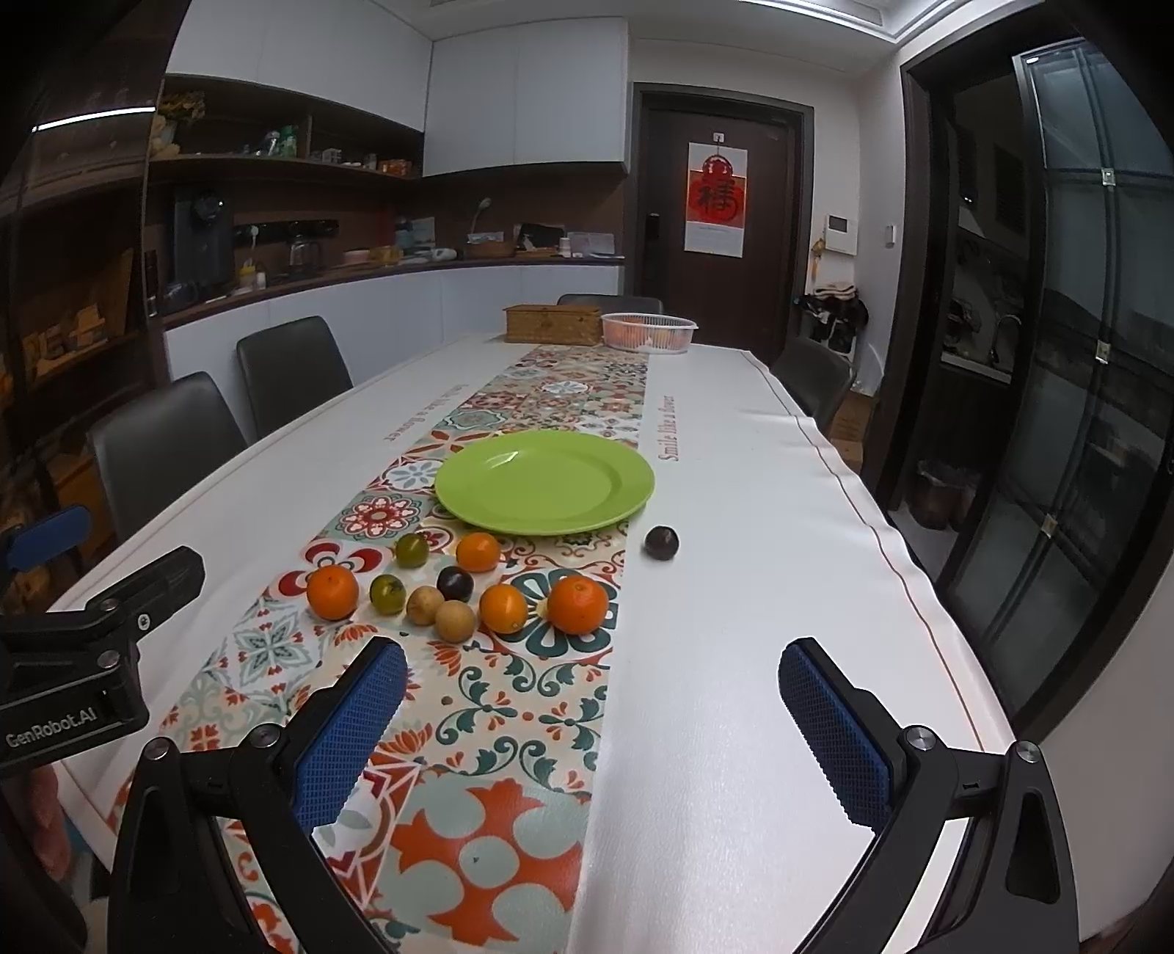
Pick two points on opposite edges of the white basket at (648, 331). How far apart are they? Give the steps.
Actual size ≈ 23.7 cm
Edges: (602, 330), (692, 336)
Size in the image = √((692 − 602)² + (336 − 330)²) = 90 px
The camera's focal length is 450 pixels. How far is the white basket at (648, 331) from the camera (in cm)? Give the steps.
Distance = focal length × actual size ÷ size in the image = 450 × 23.7 ÷ 90 = 118.5 cm
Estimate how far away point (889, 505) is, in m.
1.894
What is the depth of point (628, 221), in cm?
199.8
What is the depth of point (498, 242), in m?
2.000
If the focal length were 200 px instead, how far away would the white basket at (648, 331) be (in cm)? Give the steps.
Distance = focal length × actual size ÷ size in the image = 200 × 23.7 ÷ 90 = 52.7 cm
